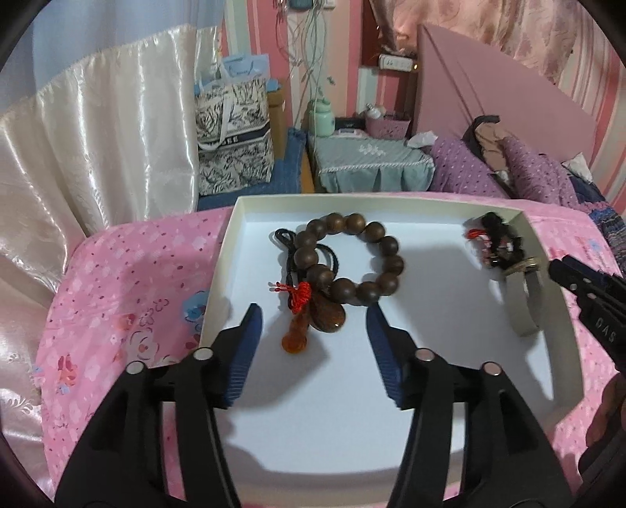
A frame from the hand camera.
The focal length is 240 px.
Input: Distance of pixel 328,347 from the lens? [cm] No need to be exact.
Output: 17
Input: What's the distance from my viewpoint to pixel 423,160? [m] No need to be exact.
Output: 0.85
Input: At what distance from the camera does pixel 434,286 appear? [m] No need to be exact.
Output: 0.19
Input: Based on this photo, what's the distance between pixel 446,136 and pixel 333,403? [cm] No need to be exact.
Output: 114
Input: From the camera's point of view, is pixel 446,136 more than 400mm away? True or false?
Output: true
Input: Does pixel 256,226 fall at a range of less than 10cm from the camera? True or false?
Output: false
